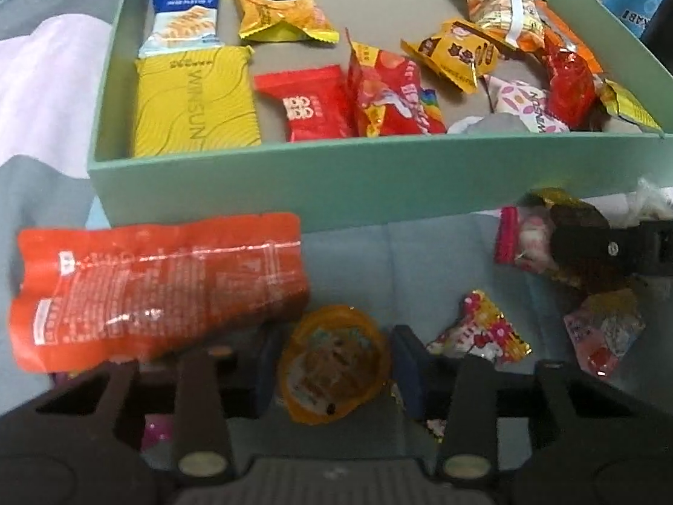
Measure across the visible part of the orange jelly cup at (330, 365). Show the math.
Real span ≈ 3.7 cm
Edges: (301, 319), (357, 408)
Span in pixels = √((357 - 301)² + (408 - 319)²) = 105 px
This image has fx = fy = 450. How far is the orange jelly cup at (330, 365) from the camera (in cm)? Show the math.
Distance = focal length × real span / span in pixels = 450 × 3.7 / 105 = 15.9 cm
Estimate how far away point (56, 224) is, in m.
0.180
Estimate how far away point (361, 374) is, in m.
0.149
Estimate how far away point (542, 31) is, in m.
0.299
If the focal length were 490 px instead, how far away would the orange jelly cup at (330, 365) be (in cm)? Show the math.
Distance = focal length × real span / span in pixels = 490 × 3.7 / 105 = 17.3 cm
